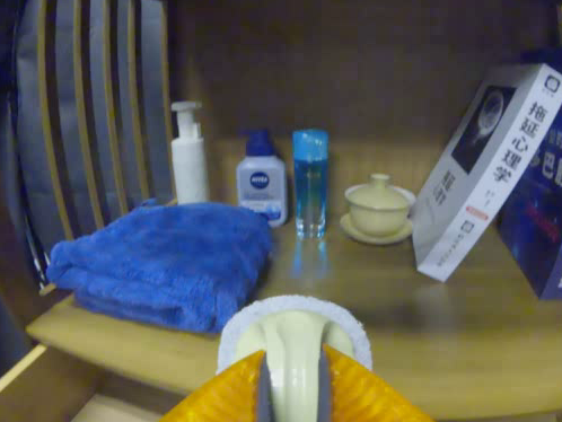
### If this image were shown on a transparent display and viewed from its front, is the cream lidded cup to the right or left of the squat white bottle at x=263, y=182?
right

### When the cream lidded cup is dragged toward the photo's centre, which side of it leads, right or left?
left

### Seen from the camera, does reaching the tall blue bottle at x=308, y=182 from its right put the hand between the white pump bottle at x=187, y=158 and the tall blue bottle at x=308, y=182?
no

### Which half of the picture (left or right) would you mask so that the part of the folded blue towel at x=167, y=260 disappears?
left

